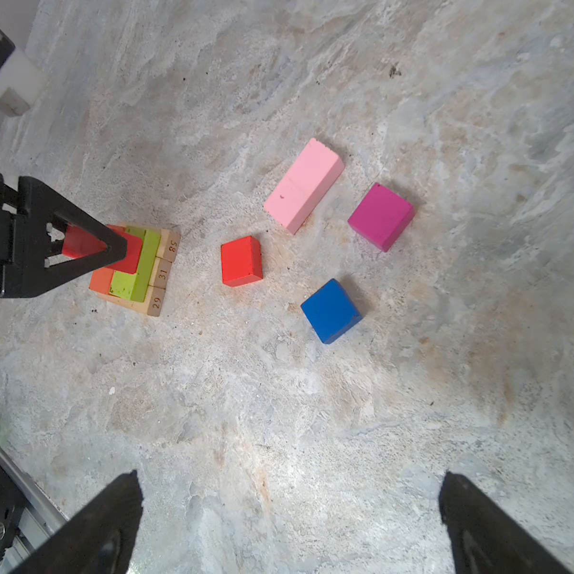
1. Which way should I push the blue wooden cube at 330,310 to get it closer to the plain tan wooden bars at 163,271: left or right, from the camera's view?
left
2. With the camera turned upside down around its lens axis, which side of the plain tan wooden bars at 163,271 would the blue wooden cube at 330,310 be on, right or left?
left
